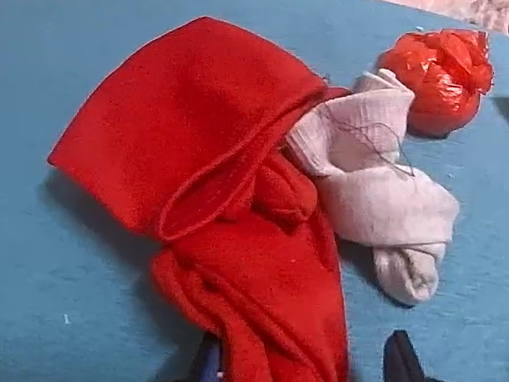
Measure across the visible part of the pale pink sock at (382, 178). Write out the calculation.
True size ≈ 6.8 cm
Edges: (336, 98), (439, 276)
Size in the image = sqrt((439 - 336)^2 + (276 - 98)^2) = 206 px
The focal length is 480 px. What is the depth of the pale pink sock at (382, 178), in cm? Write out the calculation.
Distance from the camera = focal length * true size / size in the image = 480 * 6.8 / 206 = 15.8 cm
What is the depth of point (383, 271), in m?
0.155
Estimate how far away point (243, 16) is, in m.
0.291
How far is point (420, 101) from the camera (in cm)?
20.9
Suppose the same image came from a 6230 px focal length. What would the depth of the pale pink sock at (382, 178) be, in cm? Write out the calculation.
Distance from the camera = focal length * true size / size in the image = 6230 * 6.8 / 206 = 205.7 cm
